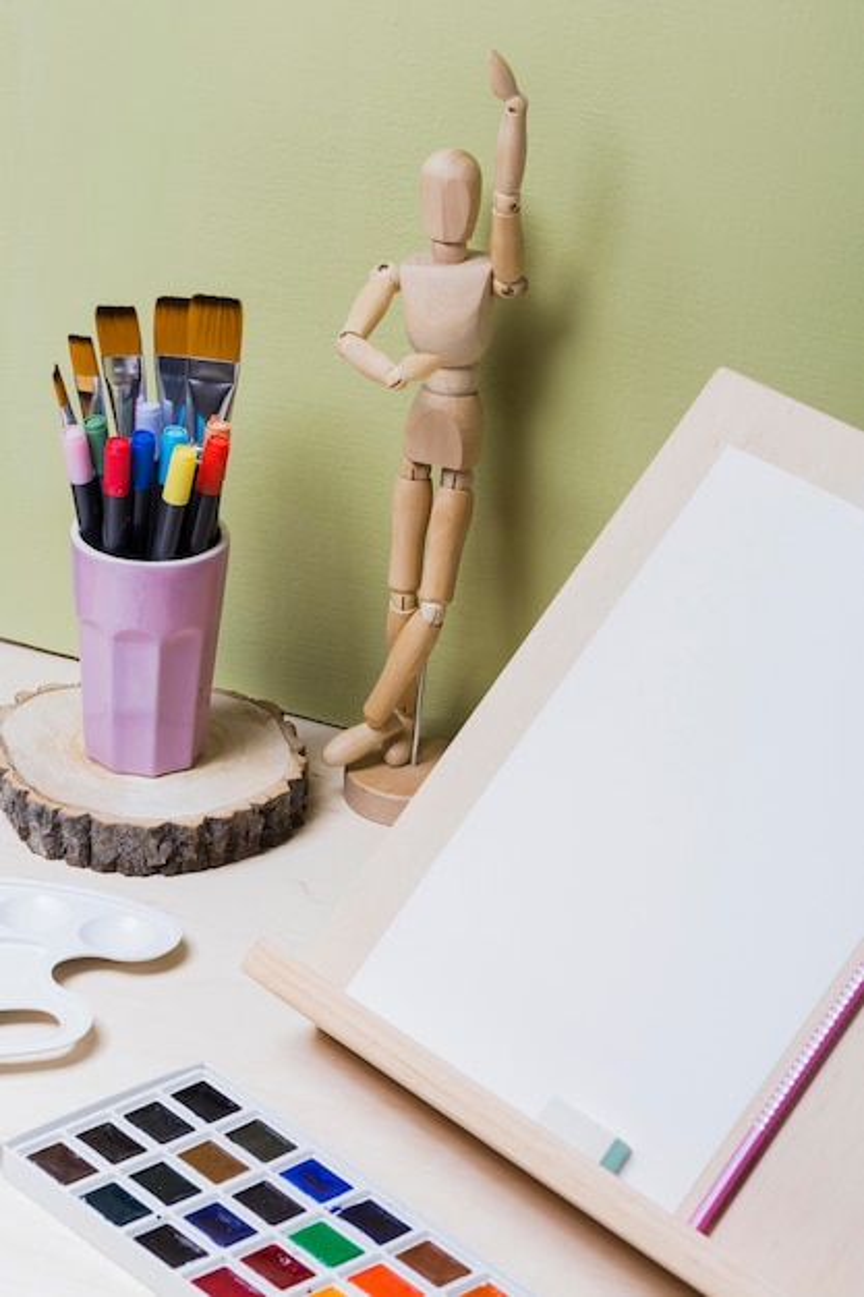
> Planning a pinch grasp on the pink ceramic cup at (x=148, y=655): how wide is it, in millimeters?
Roughly 62 millimeters
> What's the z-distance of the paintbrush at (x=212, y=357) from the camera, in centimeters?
Roughly 127 centimeters
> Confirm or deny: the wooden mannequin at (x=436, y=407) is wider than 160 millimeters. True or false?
False
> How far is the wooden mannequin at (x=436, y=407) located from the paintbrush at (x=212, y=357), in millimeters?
Roughly 104 millimeters
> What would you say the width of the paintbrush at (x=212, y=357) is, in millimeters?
Roughly 23 millimeters
